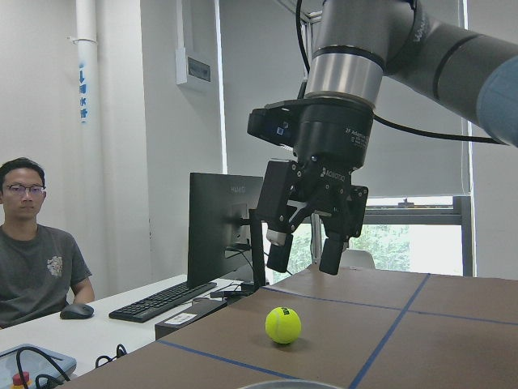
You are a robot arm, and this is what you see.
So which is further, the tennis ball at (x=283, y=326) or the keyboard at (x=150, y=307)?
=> the keyboard
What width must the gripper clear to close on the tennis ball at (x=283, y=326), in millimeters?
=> 66 mm
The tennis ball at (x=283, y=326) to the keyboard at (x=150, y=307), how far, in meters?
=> 0.682 m
